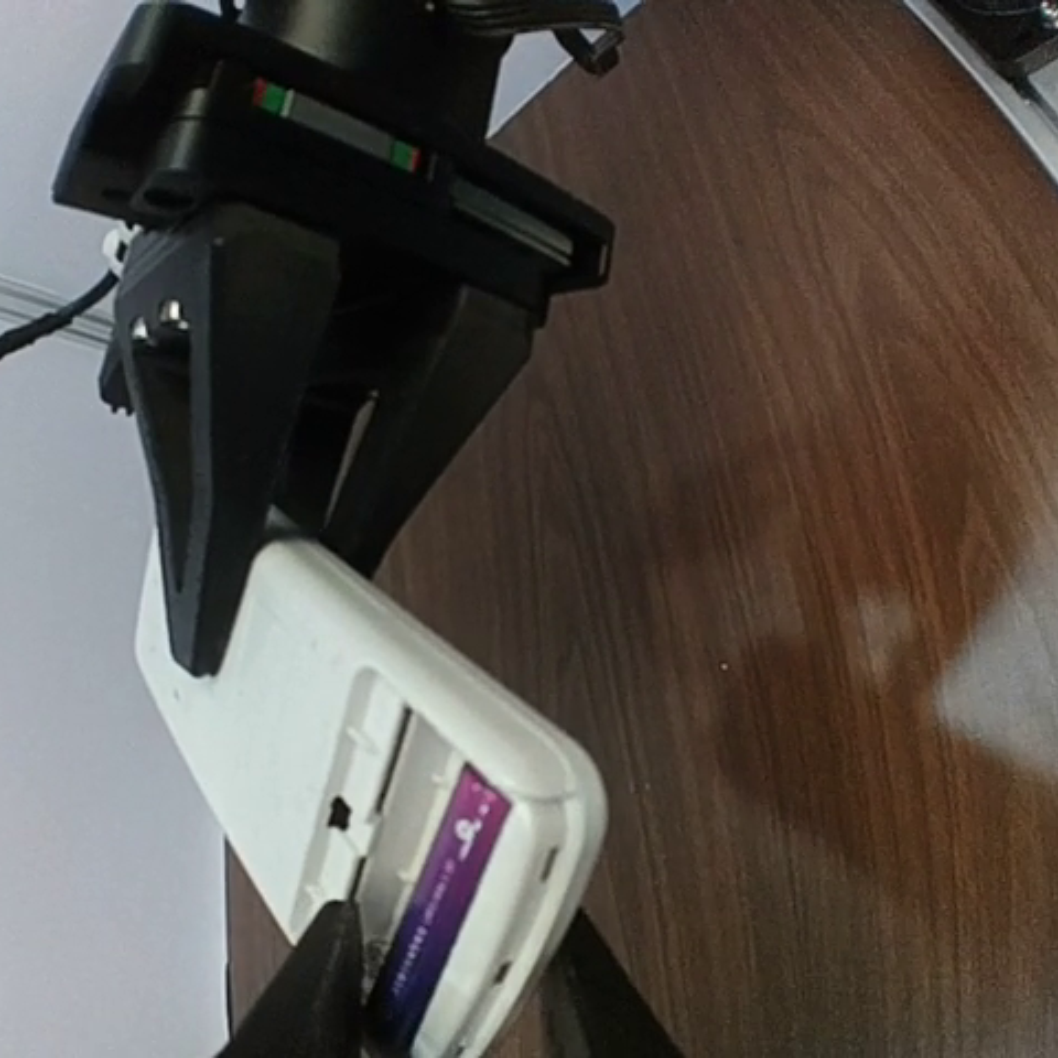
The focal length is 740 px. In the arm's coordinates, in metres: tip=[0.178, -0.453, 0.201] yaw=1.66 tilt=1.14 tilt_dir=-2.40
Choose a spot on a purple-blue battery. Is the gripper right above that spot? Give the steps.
Purple-blue battery: at (477, 814)
Spot straight below the gripper: (451, 936)
Offset right in the picture ≈ 0.023 m
Offset up in the picture ≈ 0.017 m
Picture right, in the arm's axes = (cos(yaw), sin(yaw)) = (cos(1.66), sin(1.66)) = (-0.089, 0.996)
Picture up, in the arm's axes = (-sin(yaw), cos(yaw)) = (-0.996, -0.089)
Move = offset right × picture right + offset up × picture up = 0.023 × (-0.089, 0.996) + 0.017 × (-0.996, -0.089) = (-0.019, 0.021) m
Target = tip + move = (0.178, -0.453) + (-0.019, 0.021) = (0.159, -0.432) m
Length of the move = √((-0.019)² + 0.021²) = 0.028 m
Lined up (within 0.02 m)? 0.028 ≥ 0.02, so no
